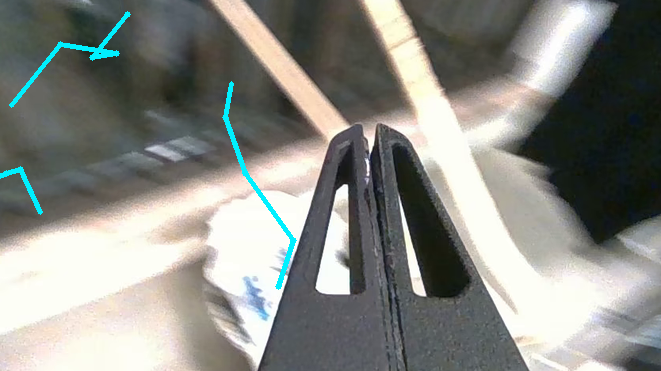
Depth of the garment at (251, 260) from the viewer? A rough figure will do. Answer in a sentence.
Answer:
That's 42 inches.
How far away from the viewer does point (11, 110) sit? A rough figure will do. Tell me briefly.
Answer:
Somewhere near 33 inches.
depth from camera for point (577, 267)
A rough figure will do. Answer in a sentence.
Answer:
It's roughly 65 inches from the lens.
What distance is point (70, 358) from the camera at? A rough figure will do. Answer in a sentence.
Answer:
It's about 50 inches away.
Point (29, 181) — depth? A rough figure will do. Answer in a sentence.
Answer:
I'd estimate 39 inches.
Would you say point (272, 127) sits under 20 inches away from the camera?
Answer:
No
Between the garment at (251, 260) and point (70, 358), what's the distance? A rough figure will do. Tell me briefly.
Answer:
approx 23 inches
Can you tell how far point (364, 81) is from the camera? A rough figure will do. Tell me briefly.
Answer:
Somewhere near 50 inches.
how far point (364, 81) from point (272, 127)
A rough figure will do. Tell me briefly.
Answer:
~10 inches
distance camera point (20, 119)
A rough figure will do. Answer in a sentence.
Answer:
I'd estimate 34 inches.
